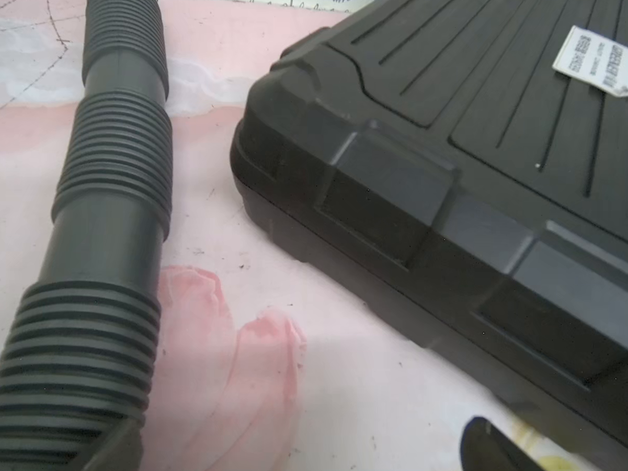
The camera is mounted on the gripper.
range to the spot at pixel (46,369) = 9.9 cm
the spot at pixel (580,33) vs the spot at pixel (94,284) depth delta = 10.6 cm
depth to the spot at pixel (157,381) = 14.1 cm
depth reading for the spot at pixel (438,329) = 13.9 cm
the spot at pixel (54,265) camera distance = 11.8 cm
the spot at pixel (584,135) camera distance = 15.3 cm
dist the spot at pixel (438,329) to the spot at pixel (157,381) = 11.4 cm
